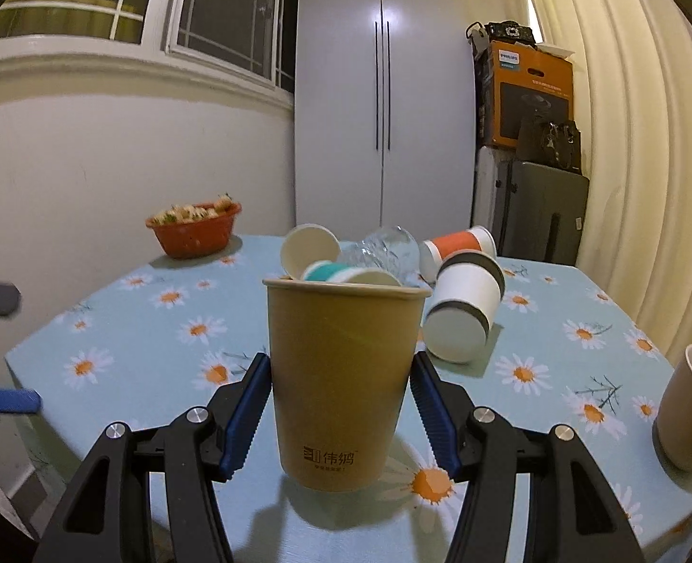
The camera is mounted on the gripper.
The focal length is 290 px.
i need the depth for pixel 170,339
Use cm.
It's about 24.7 centimeters away.
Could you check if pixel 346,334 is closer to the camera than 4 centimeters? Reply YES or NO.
NO
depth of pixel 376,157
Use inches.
Around 58.7 inches.
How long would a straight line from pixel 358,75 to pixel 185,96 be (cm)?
My estimate is 99.4 centimeters.
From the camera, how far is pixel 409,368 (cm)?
11.1 centimeters from the camera.
